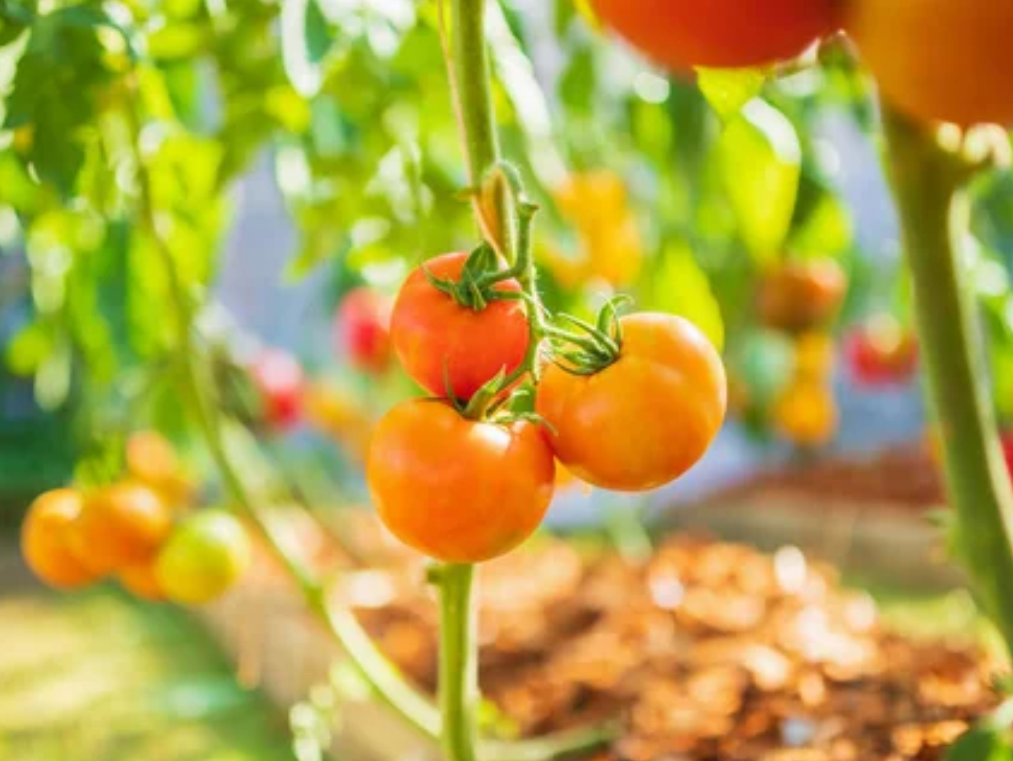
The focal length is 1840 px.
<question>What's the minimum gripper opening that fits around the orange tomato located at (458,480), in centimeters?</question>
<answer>6.6 centimeters</answer>
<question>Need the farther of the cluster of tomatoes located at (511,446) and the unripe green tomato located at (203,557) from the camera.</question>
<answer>the unripe green tomato</answer>
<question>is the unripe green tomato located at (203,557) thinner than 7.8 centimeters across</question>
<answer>yes</answer>
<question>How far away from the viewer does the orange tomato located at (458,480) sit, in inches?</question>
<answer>25.0 inches</answer>
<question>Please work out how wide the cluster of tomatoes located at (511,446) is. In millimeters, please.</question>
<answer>125 millimeters</answer>
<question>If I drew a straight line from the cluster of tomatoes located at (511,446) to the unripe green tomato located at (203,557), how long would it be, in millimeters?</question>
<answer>384 millimeters</answer>
